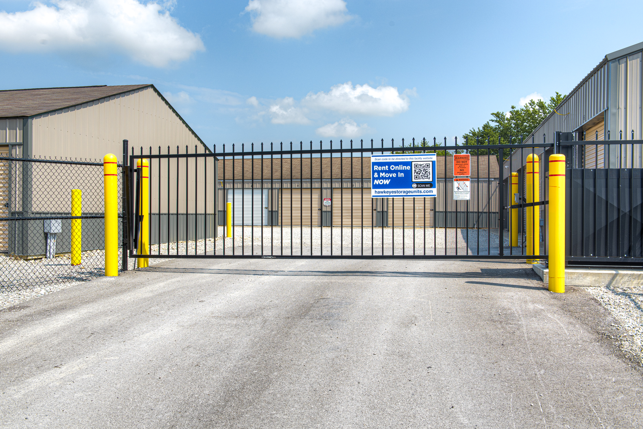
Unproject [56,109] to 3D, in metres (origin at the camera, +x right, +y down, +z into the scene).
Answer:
(-6.82, -2.70, 10.84)

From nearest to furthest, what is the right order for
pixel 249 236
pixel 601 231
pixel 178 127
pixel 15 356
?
pixel 15 356 → pixel 601 231 → pixel 178 127 → pixel 249 236

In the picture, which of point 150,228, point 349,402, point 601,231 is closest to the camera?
point 349,402

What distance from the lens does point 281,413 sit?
281 cm

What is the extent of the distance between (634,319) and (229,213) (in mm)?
13406

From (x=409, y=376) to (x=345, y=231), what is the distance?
21.3 metres

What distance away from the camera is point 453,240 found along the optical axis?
55.4ft

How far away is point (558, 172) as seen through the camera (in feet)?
19.2

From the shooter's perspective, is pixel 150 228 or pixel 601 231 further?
pixel 150 228

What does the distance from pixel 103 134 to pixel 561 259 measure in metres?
12.2

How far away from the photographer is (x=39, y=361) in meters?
3.66

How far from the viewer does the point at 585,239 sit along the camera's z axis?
6258 mm

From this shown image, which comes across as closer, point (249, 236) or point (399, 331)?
point (399, 331)

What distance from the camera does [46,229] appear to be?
988 centimetres

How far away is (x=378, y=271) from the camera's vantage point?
25.7 ft

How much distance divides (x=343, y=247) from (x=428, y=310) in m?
9.45

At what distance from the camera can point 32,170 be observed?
34.2 feet

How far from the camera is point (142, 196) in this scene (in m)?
7.70

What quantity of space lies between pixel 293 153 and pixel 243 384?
4.58 metres

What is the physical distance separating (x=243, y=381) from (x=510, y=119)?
5626 centimetres

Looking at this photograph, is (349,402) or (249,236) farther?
(249,236)

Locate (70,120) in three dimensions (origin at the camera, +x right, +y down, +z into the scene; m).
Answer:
(-6.77, -2.53, 11.33)

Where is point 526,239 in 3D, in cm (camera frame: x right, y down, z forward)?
(511, 63, 1050)
